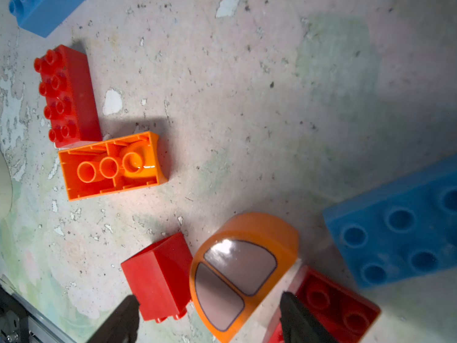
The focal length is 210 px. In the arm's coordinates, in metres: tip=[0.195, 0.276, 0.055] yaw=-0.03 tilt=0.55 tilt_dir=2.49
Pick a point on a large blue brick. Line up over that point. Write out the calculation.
Large blue brick: pixel (416, 217)
Going straight down, the gripper lands at: (216, 287)
Gap right in the picture ≈ 0.075 m
Gap up in the picture ≈ 0.042 m
Picture right, in the arm's axes = (cos(yaw), sin(yaw)) = (cos(-0.03), sin(-0.03)) = (1.000, -0.030)
Picture up, in the arm's axes = (-sin(yaw), cos(yaw)) = (0.030, 1.000)
Move = gap right × picture right + gap up × picture up = 0.075 × (1.000, -0.030) + 0.042 × (0.030, 1.000) = (0.076, 0.040) m
Target = tip + move = (0.195, 0.276) + (0.076, 0.040) = (0.271, 0.316) m
Length of the move = √(0.076² + 0.040²) = 0.086 m
Lined up before moving (within 0.02 m)? 0.086 ≥ 0.02, so no
